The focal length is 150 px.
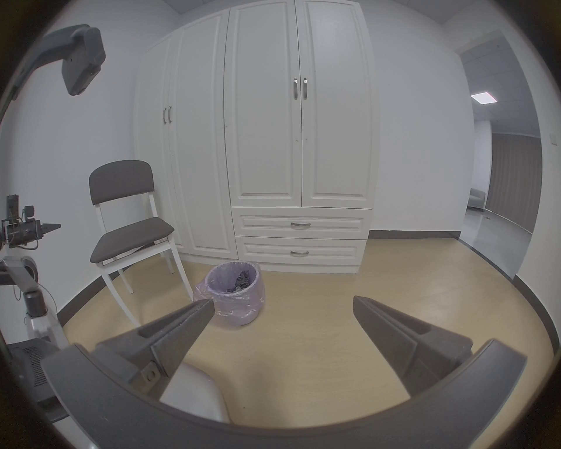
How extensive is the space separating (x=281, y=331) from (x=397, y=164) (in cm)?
154.7

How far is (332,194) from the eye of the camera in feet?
2.475

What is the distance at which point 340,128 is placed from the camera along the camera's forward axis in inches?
24.72

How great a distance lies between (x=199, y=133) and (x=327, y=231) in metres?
0.913

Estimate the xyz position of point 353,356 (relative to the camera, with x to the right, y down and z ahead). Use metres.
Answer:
(0.288, 0.519, 0.445)

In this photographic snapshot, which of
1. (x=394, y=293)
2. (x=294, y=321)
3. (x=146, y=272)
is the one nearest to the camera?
(x=294, y=321)

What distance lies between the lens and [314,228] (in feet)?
2.729

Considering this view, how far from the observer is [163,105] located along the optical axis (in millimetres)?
644

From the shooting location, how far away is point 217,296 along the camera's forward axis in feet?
1.629

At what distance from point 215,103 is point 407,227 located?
1923 millimetres

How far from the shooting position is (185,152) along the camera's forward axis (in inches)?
29.71

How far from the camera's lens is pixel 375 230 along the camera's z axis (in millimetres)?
1350

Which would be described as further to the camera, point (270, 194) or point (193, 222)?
point (193, 222)

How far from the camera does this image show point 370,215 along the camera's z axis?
0.760m

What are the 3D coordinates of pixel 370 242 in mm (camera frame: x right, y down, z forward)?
(864, 165, 1324)

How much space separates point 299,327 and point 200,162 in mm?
1000

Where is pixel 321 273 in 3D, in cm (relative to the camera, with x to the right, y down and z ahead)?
(26.7, 31.9, 95.5)

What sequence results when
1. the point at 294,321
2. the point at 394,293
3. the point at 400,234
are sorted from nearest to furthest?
the point at 294,321
the point at 394,293
the point at 400,234

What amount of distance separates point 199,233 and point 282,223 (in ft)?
1.877

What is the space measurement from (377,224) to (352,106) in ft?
3.664

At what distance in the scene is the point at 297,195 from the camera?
779 millimetres

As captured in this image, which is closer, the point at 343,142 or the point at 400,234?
the point at 343,142

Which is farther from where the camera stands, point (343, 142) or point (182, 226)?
point (182, 226)
